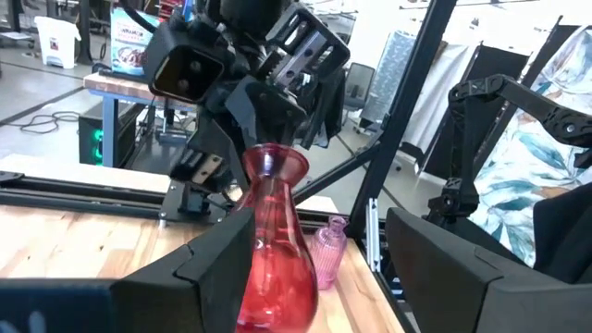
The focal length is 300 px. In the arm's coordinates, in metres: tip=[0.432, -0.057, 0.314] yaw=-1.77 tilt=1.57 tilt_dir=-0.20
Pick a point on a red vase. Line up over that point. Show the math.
Red vase: pixel (280, 301)
Spot straight below the gripper: (296, 315)
Gap right in the image ≈ -0.008 m
Gap up in the image ≈ 0.003 m
Image right, in the arm's axes = (cos(yaw), sin(yaw)) = (cos(-1.77), sin(-1.77)) = (-0.198, -0.980)
Image up, in the arm's axes = (-sin(yaw), cos(yaw)) = (0.980, -0.198)
Move = gap right × image right + gap up × image up = -0.008 × (-0.198, -0.980) + 0.003 × (0.980, -0.198) = (0.005, 0.007) m
Goal = tip + move = (0.432, -0.057) + (0.005, 0.007) = (0.437, -0.050) m
Length of the move = √(0.005² + 0.007²) = 0.009 m
Lined up to begin with (within 0.02 m)? 0.009 < 0.02, so yes
